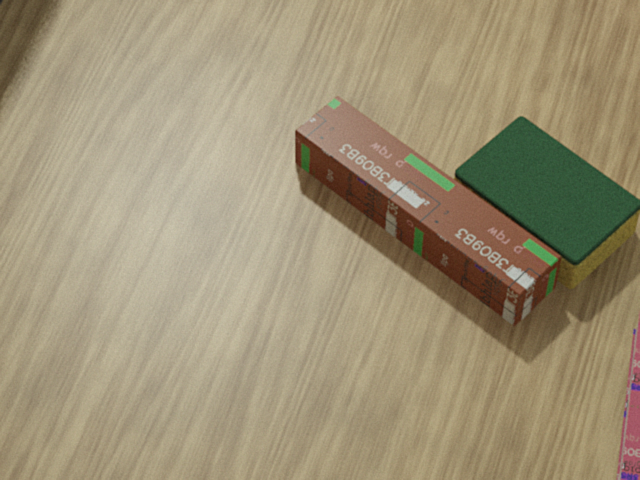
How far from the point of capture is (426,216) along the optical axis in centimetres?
131.2

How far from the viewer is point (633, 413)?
1228 mm

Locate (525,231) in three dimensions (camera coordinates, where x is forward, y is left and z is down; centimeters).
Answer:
(130.6, -13.5, -0.6)

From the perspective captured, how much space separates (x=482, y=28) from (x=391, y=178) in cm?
18.7

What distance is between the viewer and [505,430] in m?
1.260

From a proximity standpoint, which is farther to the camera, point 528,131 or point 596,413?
point 528,131

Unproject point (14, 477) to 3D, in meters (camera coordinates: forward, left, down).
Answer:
(1.236, 0.190, 0.148)

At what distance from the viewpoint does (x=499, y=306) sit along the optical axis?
1.303 meters

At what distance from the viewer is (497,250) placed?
1.296 meters

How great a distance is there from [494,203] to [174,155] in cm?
22.9

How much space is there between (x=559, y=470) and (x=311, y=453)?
0.156 meters

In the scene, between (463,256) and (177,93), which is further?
(177,93)

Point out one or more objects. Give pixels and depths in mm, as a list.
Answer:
- box [427,210]: 1315 mm

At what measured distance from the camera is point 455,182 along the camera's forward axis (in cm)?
132.9

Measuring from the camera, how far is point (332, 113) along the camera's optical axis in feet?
4.471

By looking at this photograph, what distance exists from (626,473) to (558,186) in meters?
0.221

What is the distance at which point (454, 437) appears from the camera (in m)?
1.256

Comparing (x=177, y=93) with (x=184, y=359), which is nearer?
(x=184, y=359)
